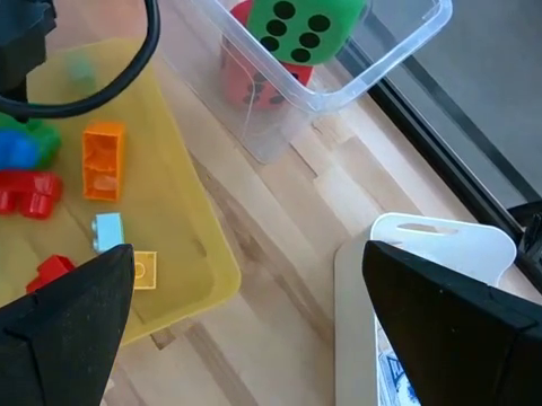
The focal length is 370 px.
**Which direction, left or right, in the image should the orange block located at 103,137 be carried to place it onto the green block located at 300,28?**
right

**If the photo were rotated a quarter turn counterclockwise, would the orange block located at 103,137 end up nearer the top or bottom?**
bottom

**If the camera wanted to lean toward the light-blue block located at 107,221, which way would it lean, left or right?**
left

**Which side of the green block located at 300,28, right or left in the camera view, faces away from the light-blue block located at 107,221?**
right

